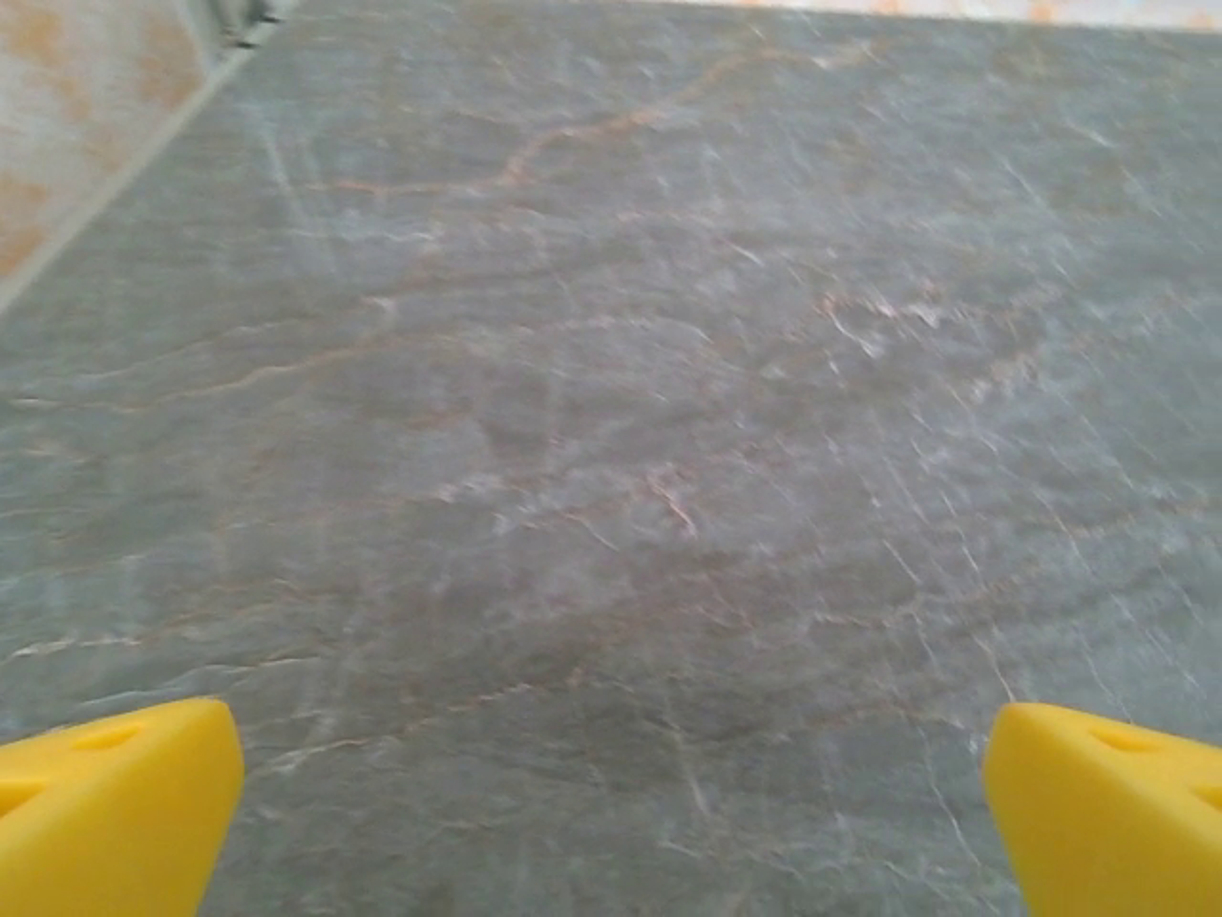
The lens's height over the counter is 167 millimetres.
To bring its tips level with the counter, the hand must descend 71 millimetres.
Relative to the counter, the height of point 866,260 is 0 millimetres.
